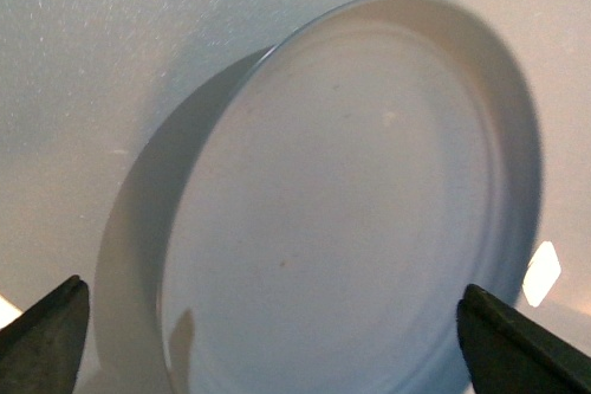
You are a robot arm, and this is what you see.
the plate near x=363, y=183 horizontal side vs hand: right
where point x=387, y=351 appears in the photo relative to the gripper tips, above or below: below
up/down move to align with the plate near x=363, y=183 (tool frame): down 1.1 inches
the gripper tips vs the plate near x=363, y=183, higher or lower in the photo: lower
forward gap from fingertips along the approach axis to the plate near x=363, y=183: 4.0 inches
